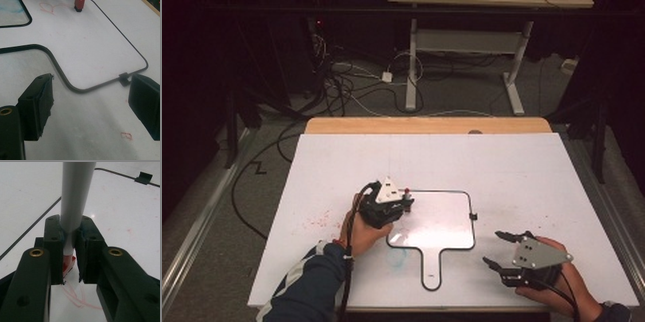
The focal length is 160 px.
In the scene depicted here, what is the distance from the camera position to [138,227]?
17.7 cm

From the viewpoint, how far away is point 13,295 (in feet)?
0.17

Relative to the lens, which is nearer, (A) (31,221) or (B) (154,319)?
(B) (154,319)

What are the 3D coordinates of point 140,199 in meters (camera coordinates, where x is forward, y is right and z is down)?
(0.201, 0.071, -0.051)

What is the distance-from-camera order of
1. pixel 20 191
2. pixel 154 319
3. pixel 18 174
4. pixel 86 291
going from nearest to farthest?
pixel 154 319 → pixel 86 291 → pixel 20 191 → pixel 18 174

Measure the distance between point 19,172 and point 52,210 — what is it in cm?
11.0

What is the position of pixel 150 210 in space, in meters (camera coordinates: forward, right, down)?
(0.191, 0.078, -0.036)

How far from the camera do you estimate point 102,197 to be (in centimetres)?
20.3

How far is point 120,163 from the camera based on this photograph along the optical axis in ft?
0.82

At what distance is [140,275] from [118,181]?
18.3cm

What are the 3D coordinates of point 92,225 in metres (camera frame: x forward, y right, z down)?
(0.100, 0.007, -0.010)

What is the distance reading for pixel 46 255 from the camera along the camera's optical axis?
0.243 ft

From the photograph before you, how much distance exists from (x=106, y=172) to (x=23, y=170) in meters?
0.13

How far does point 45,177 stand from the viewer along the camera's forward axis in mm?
233

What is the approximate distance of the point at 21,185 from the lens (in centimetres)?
22.2

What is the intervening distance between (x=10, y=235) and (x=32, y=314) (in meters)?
0.15

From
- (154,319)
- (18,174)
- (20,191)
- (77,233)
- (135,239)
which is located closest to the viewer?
(154,319)

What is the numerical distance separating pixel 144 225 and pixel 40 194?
0.441 ft

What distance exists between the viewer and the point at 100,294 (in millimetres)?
89

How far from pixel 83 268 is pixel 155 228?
0.391 feet

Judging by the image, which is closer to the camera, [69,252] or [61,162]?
[69,252]

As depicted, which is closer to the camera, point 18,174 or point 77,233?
point 77,233

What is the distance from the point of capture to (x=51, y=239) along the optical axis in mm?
84
